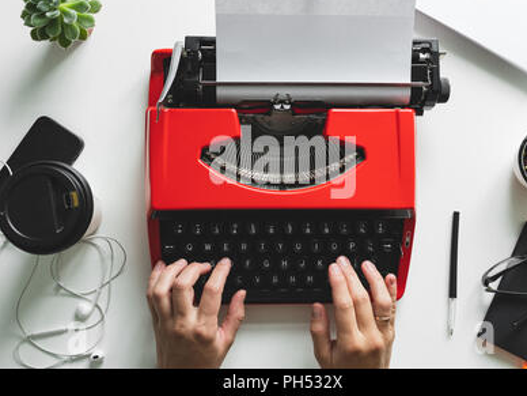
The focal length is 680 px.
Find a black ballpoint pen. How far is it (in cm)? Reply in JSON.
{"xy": [452, 272], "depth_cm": 77.9}
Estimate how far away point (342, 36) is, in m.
0.657
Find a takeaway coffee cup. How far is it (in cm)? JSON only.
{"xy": [46, 208], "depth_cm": 69.2}
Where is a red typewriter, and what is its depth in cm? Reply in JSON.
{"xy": [280, 176], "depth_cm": 72.6}
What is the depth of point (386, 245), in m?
0.734
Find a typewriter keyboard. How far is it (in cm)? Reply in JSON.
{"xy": [283, 248], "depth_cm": 73.1}
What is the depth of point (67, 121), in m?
0.783
